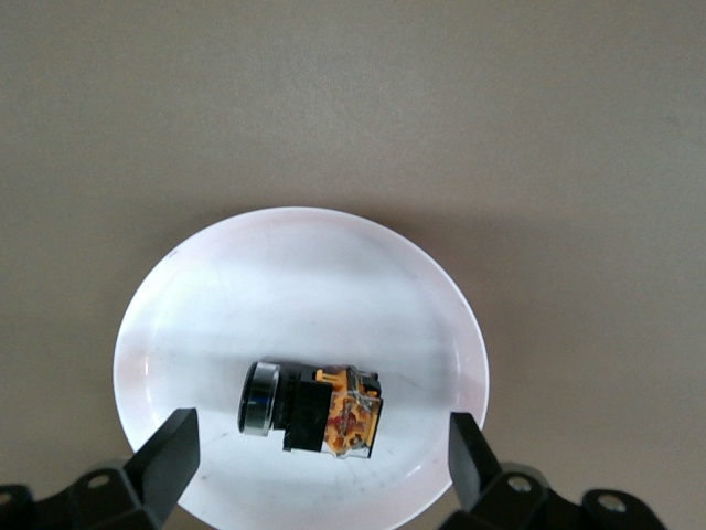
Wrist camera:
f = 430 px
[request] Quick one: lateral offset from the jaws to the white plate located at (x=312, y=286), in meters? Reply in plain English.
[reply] Taken left-right from the claw, the white plate located at (x=312, y=286) is located 0.010 m left.
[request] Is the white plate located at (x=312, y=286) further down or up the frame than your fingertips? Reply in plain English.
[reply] In the frame, the white plate located at (x=312, y=286) appears further up.
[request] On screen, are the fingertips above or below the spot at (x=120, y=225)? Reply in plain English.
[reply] In the photo, the fingertips are below the spot at (x=120, y=225).
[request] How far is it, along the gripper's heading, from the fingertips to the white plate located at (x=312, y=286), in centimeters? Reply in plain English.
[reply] For the fingertips to be even with the white plate located at (x=312, y=286), the arm must advance 5.9 cm.
